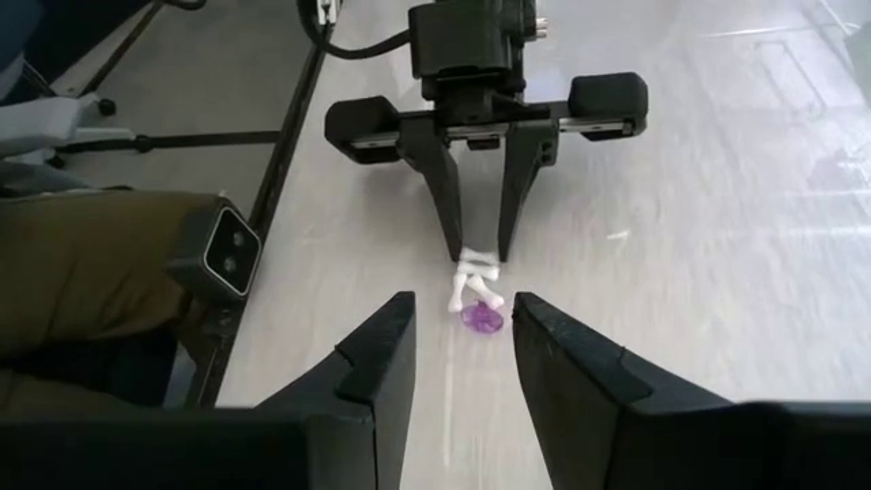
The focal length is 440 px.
Can you confirm the jaws are lined up with the bone at (479, 270) to within 40 millimetres? Return JSON. Answer: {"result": false}
What's the camera's distance to the bone at (479, 270) (millimeters)? Return JSON. Answer: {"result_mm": 265}
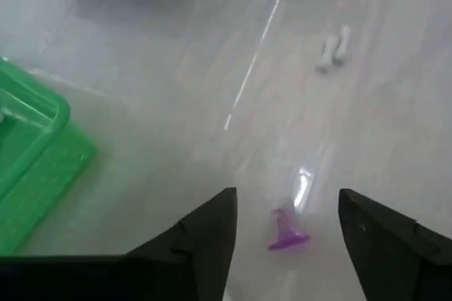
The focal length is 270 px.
What's the camera's distance to the green basket at (28, 159) (millimeters)? Return JSON. Answer: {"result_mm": 98}
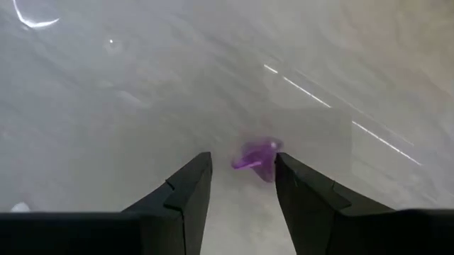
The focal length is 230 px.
What's the camera's distance to the purple trinket (millimeters)? Return JSON. Answer: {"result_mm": 107}
